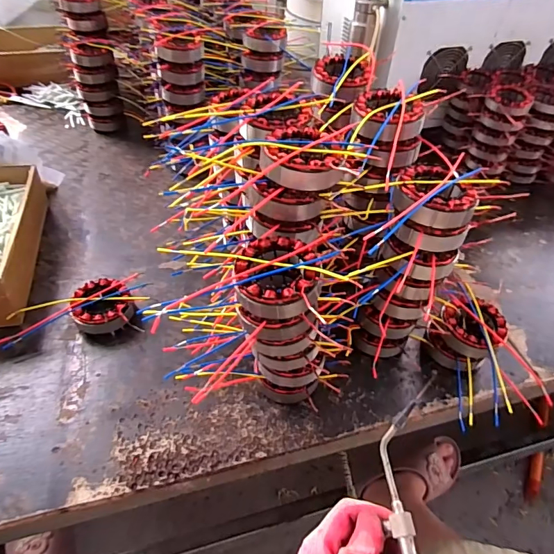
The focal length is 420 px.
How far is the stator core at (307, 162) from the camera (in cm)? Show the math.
Opposite edges: (259, 159), (343, 159)
Real size: about 8.9 cm
Size in pixels = 343 - 259 = 84 px
Distance = focal length * real size / size in pixels = 420 * 8.9 / 84 = 44.5 cm
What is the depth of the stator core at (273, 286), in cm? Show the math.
Opposite edges: (236, 288), (320, 287)
Real size: about 8.5 cm
Size in pixels = sqrt((320 - 236)^2 + (288 - 287)^2) = 84 px
Distance = focal length * real size / size in pixels = 420 * 8.5 / 84 = 42.5 cm
